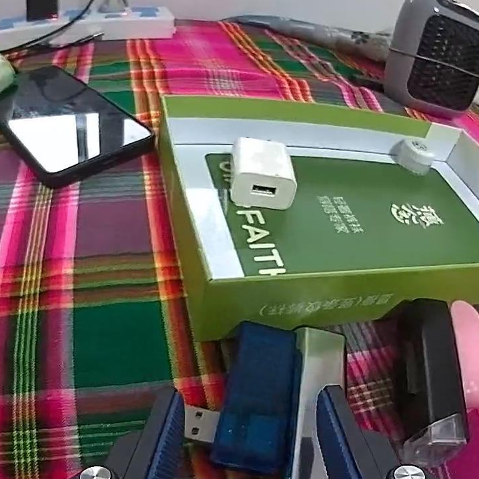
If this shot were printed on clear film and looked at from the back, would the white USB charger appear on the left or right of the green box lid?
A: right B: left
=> A: right
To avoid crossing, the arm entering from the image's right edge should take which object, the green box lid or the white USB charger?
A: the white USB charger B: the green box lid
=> B: the green box lid
